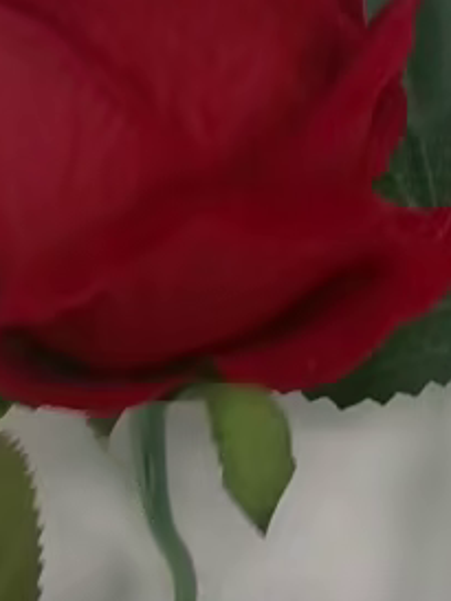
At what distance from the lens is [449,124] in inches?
5.89

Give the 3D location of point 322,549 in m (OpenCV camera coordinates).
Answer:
(0.021, 0.054, 0.186)

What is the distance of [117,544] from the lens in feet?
0.58

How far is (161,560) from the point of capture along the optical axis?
0.18 metres

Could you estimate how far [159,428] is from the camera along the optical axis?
174mm

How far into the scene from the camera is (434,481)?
0.19 metres

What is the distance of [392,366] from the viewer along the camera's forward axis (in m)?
0.15

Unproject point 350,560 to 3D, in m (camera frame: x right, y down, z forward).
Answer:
(0.028, 0.057, 0.188)

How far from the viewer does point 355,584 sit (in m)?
0.19

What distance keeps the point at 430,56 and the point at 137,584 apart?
0.12 metres

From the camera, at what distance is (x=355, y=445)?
184mm

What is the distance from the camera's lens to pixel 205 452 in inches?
6.97

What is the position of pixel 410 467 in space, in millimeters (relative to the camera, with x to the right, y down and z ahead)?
(41, 37, 188)
